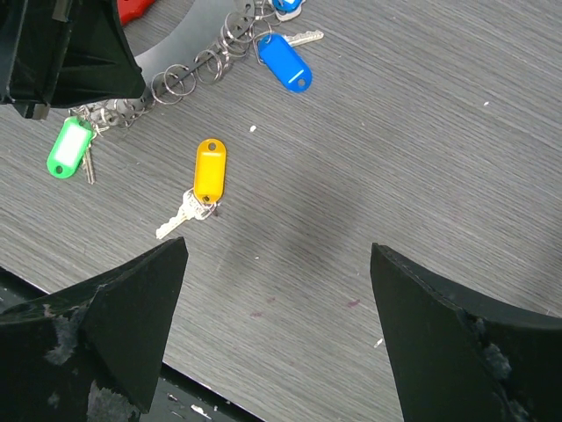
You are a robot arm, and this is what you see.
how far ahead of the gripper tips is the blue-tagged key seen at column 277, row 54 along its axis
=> Around 6.6 in
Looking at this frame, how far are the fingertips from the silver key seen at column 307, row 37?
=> Around 7.1 in
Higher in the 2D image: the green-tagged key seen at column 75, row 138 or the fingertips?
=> The green-tagged key seen at column 75, row 138
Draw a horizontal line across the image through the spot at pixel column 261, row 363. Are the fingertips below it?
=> No
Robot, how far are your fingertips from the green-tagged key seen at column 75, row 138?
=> Around 8.0 in
